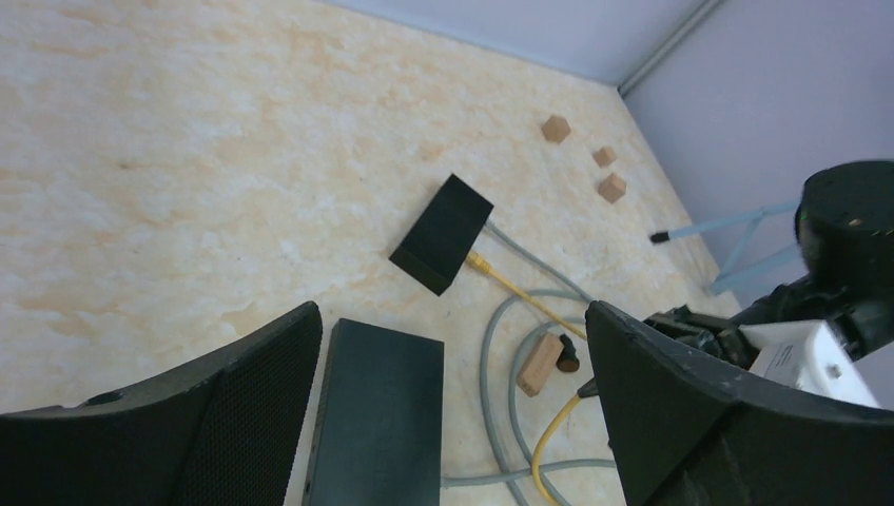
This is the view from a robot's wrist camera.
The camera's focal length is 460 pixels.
which way to nudge the arm for the ribbed black switch box at column 429, row 253, left or right
left

How far should I advance the hand so its fingertips are level with the ribbed black switch box at column 429, row 253 (centimeters)?
about 21.8 cm

